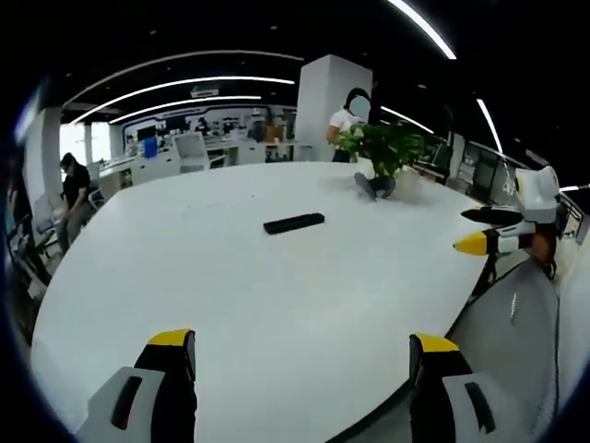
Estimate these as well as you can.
The surface at column 338, row 255 has a depth from the camera of 36.2 centimeters.
The surface at column 349, row 197 has a depth from the camera of 66.2 centimeters.
The surface at column 406, row 379 has a depth from the camera of 15.5 centimeters.
The surface at column 195, row 332 has a depth from the camera of 19.4 centimeters.
The surface at column 201, row 327 has a depth from the camera of 20.3 centimeters.
